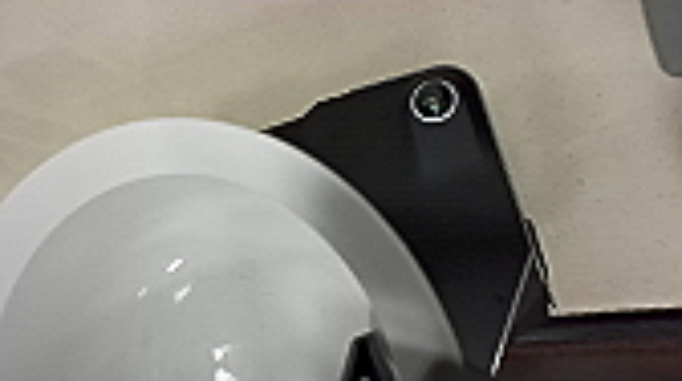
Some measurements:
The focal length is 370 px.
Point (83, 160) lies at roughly 15.0 centimetres from the camera.
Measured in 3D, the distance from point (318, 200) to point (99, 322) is 11.4 centimetres.
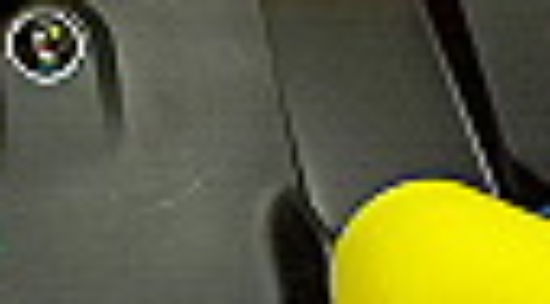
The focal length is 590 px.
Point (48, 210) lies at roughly 39.9 centimetres from the camera.
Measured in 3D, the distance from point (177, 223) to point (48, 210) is 8.9 centimetres.
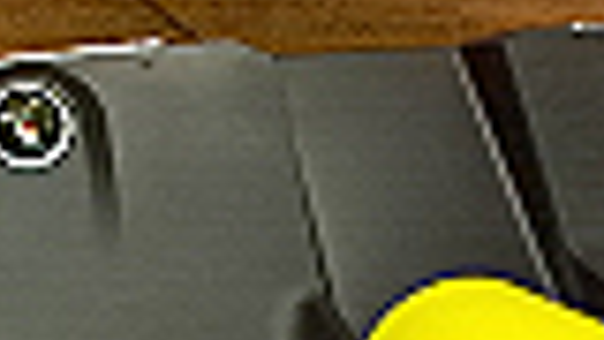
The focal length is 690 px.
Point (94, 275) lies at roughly 40.7 centimetres from the camera.
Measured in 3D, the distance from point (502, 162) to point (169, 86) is 26.6 centimetres.
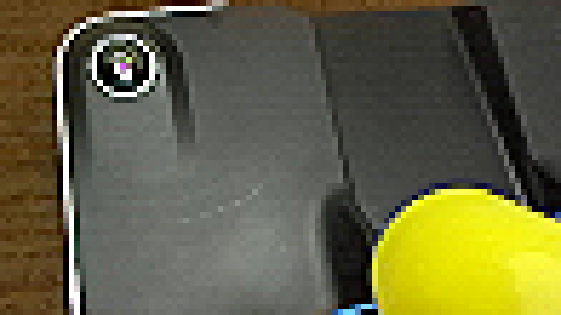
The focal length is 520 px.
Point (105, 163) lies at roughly 41.9 centimetres from the camera.
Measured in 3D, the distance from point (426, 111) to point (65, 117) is 33.3 centimetres.
